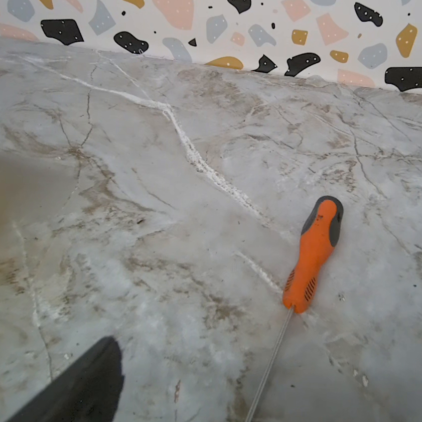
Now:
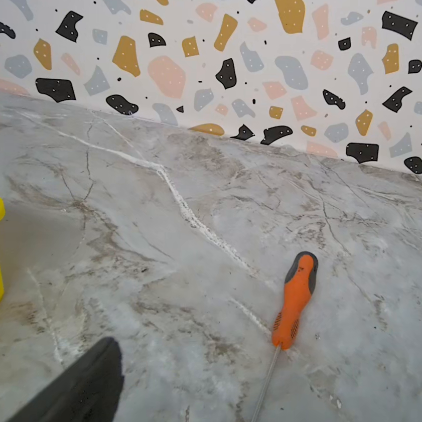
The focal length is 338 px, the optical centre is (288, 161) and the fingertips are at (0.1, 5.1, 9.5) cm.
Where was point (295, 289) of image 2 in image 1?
[313, 241]
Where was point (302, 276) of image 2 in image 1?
[321, 225]
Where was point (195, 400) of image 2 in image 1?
[188, 373]
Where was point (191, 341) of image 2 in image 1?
[188, 303]
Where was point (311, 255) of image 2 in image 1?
[334, 200]
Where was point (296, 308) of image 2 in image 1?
[313, 264]
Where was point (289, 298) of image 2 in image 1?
[305, 252]
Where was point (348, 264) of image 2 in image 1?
[383, 209]
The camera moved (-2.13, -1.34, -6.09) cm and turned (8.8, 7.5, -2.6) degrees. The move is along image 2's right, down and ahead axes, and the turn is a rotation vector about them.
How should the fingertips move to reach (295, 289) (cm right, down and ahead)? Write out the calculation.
In image 1: (313, 241)
Lens distortion: small
With the camera's turn undone = (313, 241) rotated by (-8.8, -7.5, 2.6) degrees = (264, 298)
Shift in x = 264 - 295 = -31 px
Pixels from centre = 264 - 288 = -24 px
Depth = (focal length · move right - pixels from centre · move ahead) / shift = (338 · (-2.13) - (-24) · (-6.09)) / (-31) = (-719.94 - 146.16) / (-31) = -866.1 / (-31) = 27.9 cm
Right of the camera ≈ 0.7 cm
Down from the camera ≈ 9.8 cm
From the fingertips = (right, down, depth) - fingertips = (0.7, 9.8, 27.9) - (0.1, 5.1, 9.5) = (0.6, 4.7, 18.4) cm
Between the fingers? no
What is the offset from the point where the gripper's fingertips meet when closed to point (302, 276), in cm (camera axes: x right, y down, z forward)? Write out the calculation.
In image 1: (321, 225)
Lens distortion: small
With the camera's turn undone = (321, 225) rotated by (-8.8, -7.5, 2.6) degrees = (273, 281)
Shift in x = 273 - 302 = -29 px
Pixels from centre = 273 - 288 = -15 px
Depth = (focal length · move right - pixels from centre · move ahead) / shift = (338 · (-2.13) - (-15) · (-6.09)) / (-29) = (-719.94 - 91.35) / (-29) = -811.29 / (-29) = 28.0 cm
Right of the camera ≈ 1.2 cm
Down from the camera ≈ 8.9 cm
From the fingertips = (right, down, depth) - fingertips = (1.2, 8.9, 28.0) - (0.1, 5.1, 9.5) = (1.1, 3.8, 18.5) cm
Between the fingers? no
